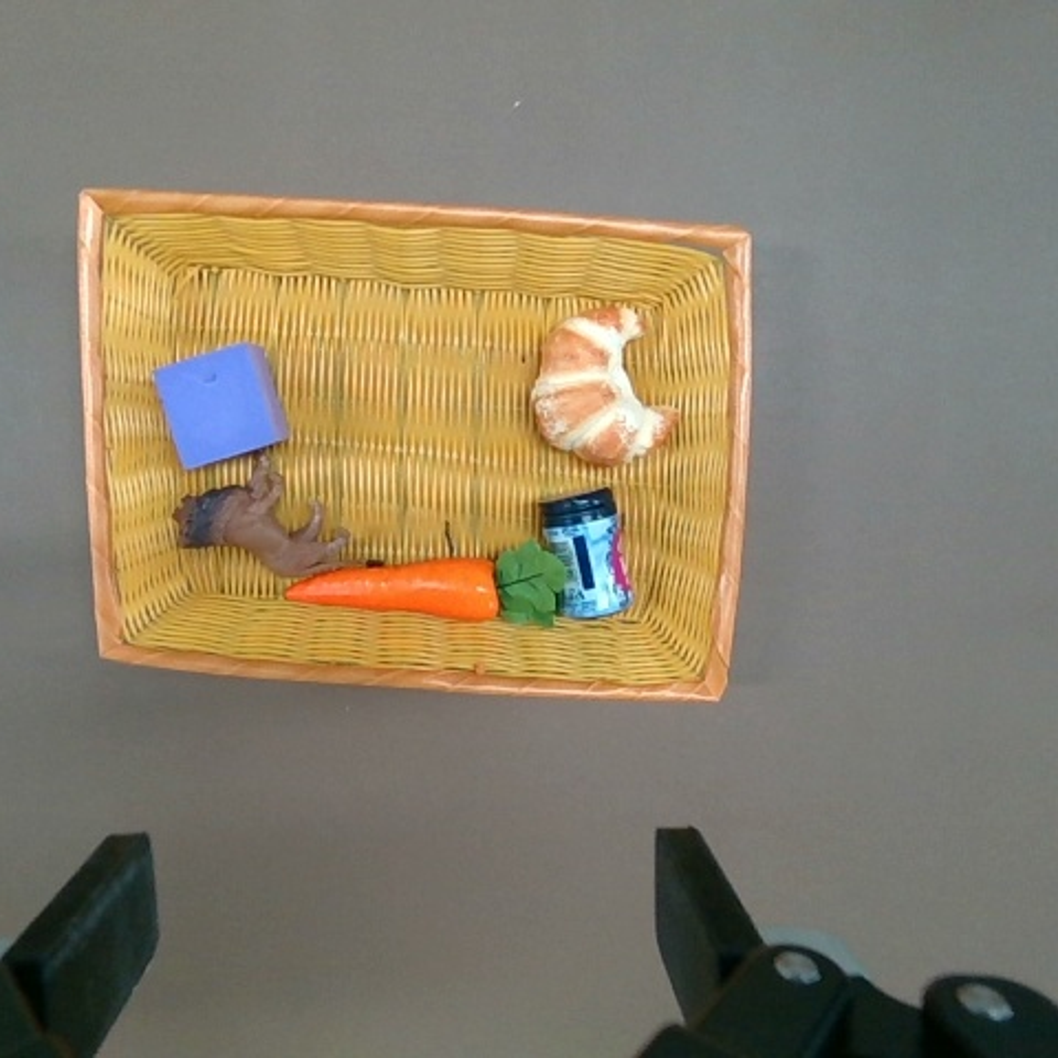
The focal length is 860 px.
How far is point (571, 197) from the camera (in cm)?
55.2
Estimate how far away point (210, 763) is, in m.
0.597
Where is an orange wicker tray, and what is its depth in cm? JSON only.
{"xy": [402, 318], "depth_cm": 56.0}
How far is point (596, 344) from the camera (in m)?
0.525
